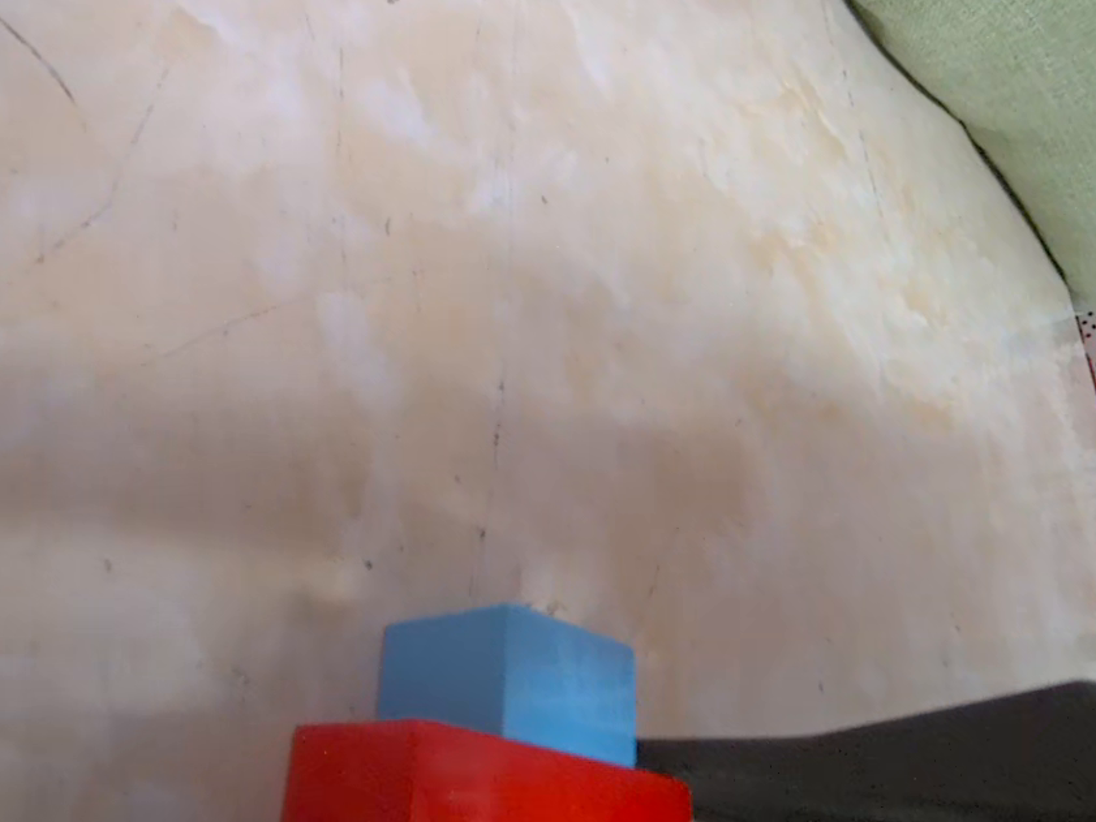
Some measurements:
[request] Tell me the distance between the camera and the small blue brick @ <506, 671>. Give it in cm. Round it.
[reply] approx. 13 cm
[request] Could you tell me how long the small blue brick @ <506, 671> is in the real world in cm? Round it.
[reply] approx. 4 cm
